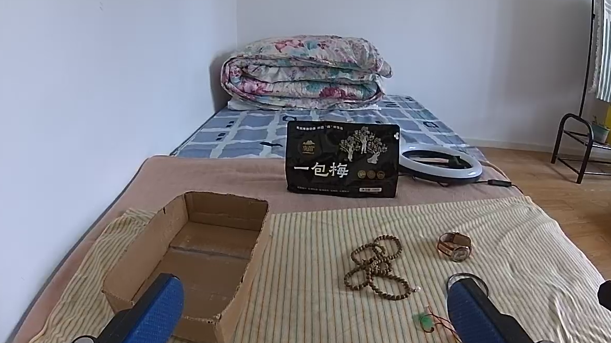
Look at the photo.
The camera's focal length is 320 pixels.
[INFO] the black snack bag measured length: 23.4 cm.
[INFO] the black snack bag measured width: 15.2 cm.
[INFO] farther object (the black snack bag | the clothes rack at [585, 137]): The clothes rack.
[INFO] the black snack bag at [335, 158] → the clothes rack at [585, 137] length: 200.8 cm.
